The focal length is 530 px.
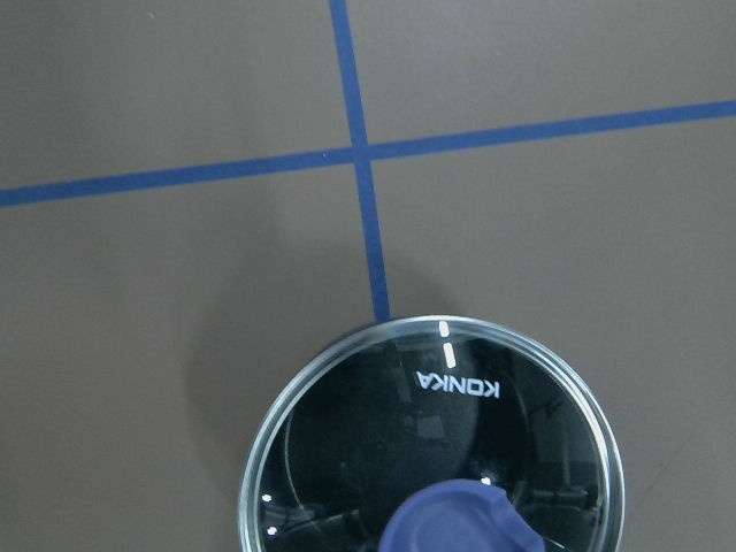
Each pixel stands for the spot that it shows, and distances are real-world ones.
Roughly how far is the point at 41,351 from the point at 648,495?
383 millimetres

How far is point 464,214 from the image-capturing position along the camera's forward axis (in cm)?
32.8

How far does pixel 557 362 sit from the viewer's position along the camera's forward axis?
246mm

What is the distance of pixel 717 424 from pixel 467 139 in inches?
9.59

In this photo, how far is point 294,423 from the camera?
258 mm

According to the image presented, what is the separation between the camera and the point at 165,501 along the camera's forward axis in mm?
319

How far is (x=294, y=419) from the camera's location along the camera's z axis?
0.26 m

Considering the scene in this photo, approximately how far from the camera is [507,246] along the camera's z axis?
33.0 cm

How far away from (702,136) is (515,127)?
12.1cm

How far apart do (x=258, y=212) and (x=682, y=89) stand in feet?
0.91

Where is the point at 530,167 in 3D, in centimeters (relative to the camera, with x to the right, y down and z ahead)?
(10.1, -6.9, 33.0)

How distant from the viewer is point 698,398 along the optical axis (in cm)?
34.1

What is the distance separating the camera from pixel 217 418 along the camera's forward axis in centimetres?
32.1

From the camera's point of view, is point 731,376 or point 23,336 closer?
point 23,336

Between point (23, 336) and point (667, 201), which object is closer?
point (23, 336)

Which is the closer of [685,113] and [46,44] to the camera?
[46,44]

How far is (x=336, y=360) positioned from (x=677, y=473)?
24.9cm

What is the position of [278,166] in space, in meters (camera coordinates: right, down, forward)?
(-0.053, -0.067, 0.320)

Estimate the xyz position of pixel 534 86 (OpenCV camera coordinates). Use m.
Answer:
(0.103, -0.118, 0.329)

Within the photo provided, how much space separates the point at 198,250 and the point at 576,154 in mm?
239

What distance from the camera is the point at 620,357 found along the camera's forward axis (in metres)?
0.34
